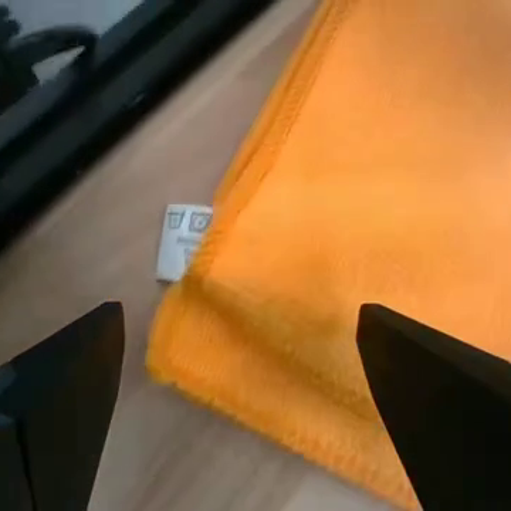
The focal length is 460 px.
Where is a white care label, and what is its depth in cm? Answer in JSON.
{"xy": [188, 217], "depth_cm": 12.7}
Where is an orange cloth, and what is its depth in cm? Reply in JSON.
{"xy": [432, 193], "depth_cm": 13.8}
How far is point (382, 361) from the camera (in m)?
0.090
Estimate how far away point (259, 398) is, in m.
0.121
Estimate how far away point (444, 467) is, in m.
0.071
